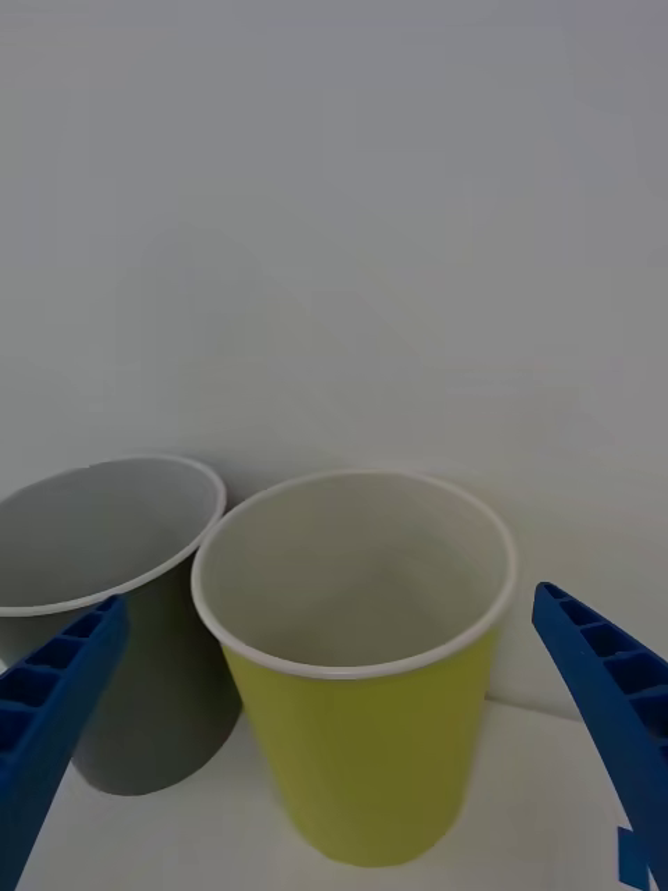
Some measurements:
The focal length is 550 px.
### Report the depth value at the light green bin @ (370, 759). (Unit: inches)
I'd say 12.3 in.

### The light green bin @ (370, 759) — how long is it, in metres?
0.275 m.

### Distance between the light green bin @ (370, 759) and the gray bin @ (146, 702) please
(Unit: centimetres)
Looks like 17.9 cm.

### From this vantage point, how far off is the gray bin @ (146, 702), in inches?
The camera is 15.7 in from the gray bin @ (146, 702).

